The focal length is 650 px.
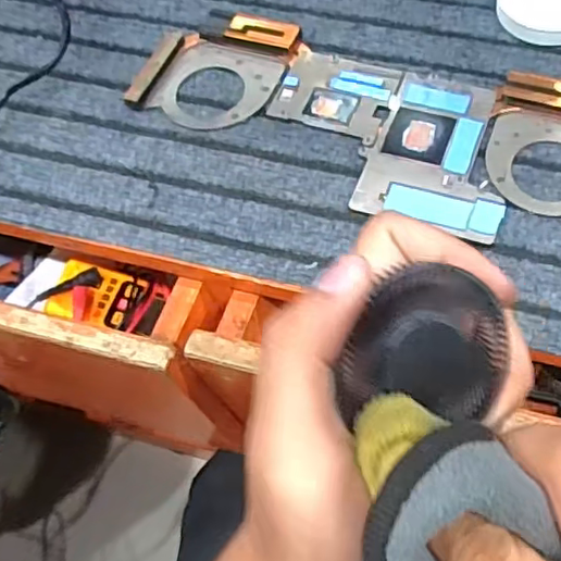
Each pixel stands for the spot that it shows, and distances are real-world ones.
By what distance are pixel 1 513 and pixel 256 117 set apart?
37.81 inches

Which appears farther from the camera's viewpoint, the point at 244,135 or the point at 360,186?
the point at 244,135

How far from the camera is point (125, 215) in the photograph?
453mm

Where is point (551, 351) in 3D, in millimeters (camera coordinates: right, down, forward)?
(154, 41, 351)

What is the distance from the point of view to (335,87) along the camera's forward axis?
18.39 inches

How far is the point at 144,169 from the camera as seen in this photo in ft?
1.541

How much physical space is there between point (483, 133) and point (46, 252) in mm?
388

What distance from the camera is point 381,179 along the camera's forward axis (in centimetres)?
42.1

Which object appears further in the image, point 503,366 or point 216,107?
point 216,107

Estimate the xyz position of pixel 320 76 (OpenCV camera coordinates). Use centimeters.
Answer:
(3.0, -14.8, 47.6)

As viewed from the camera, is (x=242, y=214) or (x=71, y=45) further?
(x=71, y=45)

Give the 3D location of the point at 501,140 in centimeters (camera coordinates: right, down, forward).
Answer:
(14.9, -9.4, 42.2)

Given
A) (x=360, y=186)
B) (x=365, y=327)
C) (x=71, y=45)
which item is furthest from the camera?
(x=71, y=45)

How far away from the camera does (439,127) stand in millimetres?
433

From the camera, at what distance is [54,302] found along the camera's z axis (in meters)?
0.525

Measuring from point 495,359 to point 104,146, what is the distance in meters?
0.361

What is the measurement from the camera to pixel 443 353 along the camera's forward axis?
19.3 cm

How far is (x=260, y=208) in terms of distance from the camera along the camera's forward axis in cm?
43.6

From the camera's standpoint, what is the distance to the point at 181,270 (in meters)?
0.446

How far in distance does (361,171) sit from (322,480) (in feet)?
0.953

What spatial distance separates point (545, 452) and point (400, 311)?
0.186 feet

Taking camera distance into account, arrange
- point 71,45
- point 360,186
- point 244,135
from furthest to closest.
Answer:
point 71,45
point 244,135
point 360,186
